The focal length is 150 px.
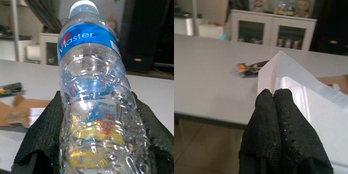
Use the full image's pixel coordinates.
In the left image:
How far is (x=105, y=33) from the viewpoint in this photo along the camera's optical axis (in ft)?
0.354

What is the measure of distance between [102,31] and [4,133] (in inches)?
11.26

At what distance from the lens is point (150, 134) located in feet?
0.216

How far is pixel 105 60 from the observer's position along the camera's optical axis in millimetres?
92

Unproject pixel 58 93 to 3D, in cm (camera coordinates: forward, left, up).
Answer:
(9.4, 1.9, -0.4)

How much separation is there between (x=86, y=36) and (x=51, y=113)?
0.058m

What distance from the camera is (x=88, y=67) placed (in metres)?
0.086

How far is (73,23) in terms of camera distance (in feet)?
0.370

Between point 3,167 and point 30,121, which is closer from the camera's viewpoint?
point 3,167

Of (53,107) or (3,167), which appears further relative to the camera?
(3,167)

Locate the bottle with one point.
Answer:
(95, 94)

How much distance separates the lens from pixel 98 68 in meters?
0.086

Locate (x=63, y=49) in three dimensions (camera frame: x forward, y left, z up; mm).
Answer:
(104, 17, 27)

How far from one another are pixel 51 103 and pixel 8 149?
0.763 feet

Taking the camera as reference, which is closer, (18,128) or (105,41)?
(105,41)

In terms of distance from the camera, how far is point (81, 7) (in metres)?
0.137

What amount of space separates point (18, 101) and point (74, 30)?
32.3 cm

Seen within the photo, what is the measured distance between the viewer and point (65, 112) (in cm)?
7.1
